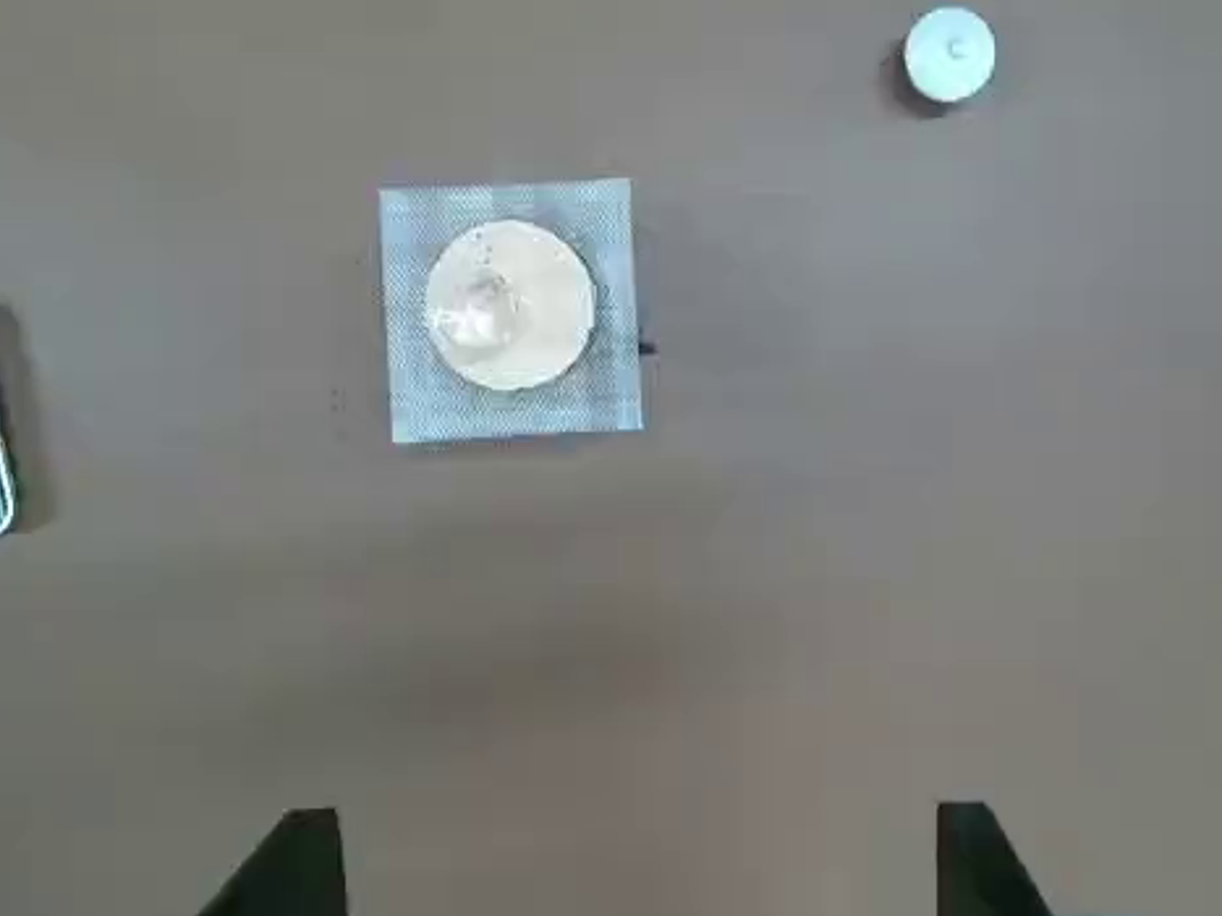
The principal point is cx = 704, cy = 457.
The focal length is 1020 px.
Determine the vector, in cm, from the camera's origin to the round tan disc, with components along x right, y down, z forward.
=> (-9.7, -7.1, 49.8)
